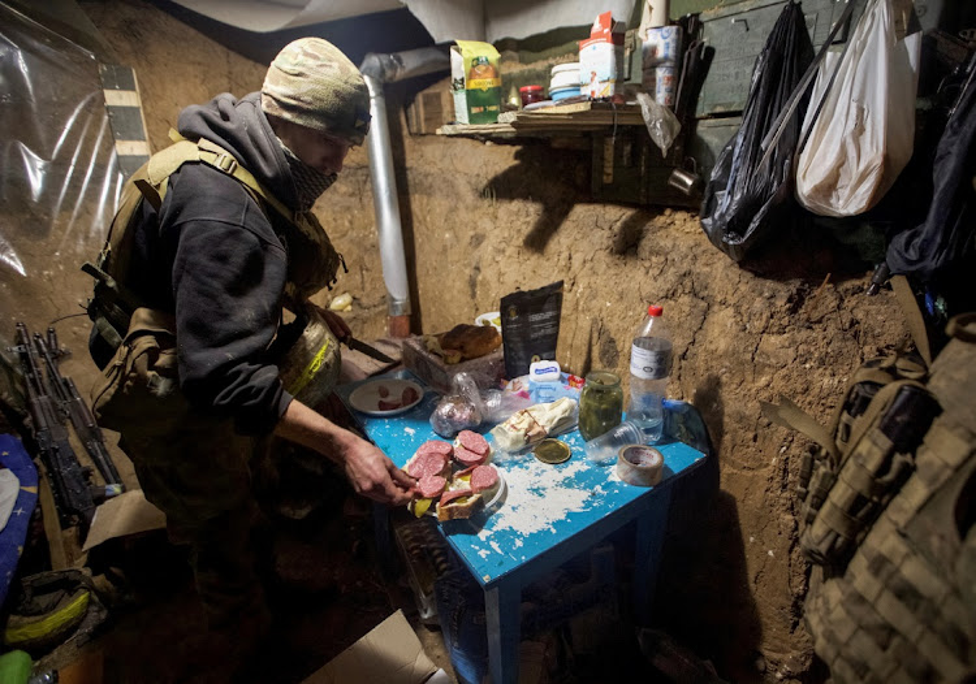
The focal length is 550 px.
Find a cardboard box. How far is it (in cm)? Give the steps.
Position in the image: (447, 372)
Edges: (404, 359), (504, 375)
Size in pixels = √((504 − 404)² + (375 − 359)²) = 101 px
Physical size ≈ 26.2 cm
Distance from the camera = focal length × physical size ÷ size in pixels = 550 × 26.2 ÷ 101 = 142.7 cm
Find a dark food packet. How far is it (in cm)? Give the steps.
Position in the image: (530, 327)
Edges: (512, 379), (547, 285)
Size in pixels = √((547 − 512)² + (379 − 285)²) = 100 px
Physical size ≈ 25.2 cm
Distance from the camera = focal length × physical size ÷ size in pixels = 550 × 25.2 ÷ 100 = 138.6 cm
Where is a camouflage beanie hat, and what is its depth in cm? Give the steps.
Position in the image: (318, 90)
Edges: (273, 61), (368, 125)
Size in pixels = √((368 − 273)² + (125 − 61)²) = 115 px
Physical size ≈ 21.4 cm
Distance from the camera = focal length × physical size ÷ size in pixels = 550 × 21.4 ÷ 115 = 102.3 cm
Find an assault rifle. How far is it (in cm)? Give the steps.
Position in the image: (54, 442)
Edges: (17, 325), (85, 536)
Size in pixels = √((85 − 17)² + (536 − 325)²) = 222 px
Physical size ≈ 69.4 cm
Distance from the camera = focal length × physical size ÷ size in pixels = 550 × 69.4 ÷ 222 = 171.9 cm
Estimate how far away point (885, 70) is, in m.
0.88
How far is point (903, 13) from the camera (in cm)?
90.1
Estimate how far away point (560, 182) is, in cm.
165.1
